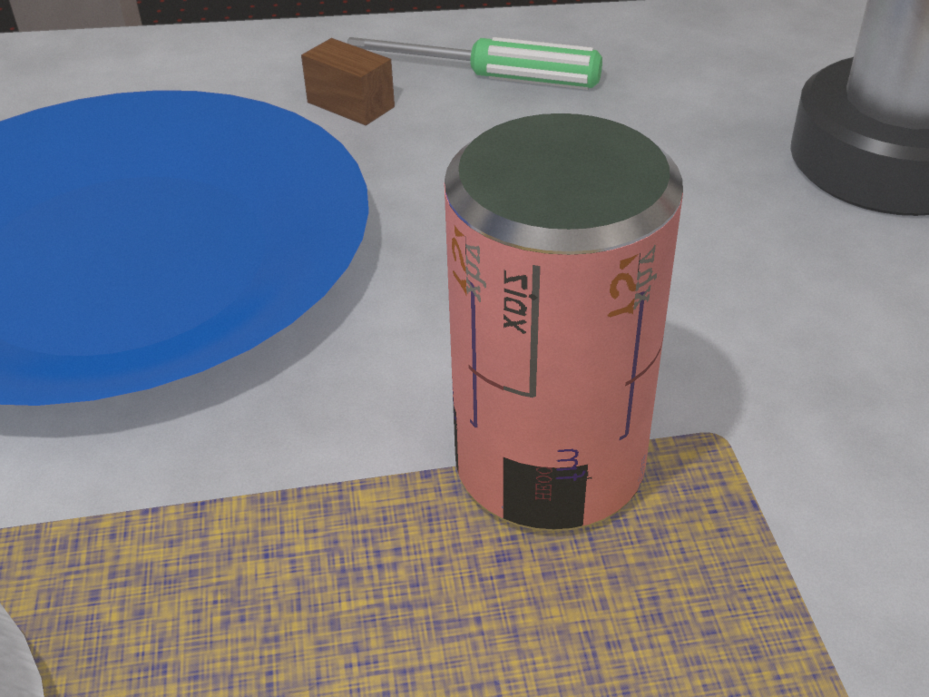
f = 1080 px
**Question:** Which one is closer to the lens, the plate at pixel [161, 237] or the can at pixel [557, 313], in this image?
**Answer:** the can

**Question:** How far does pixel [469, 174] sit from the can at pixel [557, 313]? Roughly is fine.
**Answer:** 45 millimetres

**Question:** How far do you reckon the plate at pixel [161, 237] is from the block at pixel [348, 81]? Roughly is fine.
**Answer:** 130 millimetres

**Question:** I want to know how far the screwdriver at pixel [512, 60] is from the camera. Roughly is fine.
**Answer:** 571 millimetres

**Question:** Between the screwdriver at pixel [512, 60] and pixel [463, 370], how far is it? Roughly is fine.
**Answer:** 291 millimetres

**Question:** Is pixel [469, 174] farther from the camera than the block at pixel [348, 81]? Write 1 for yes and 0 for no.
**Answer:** 0

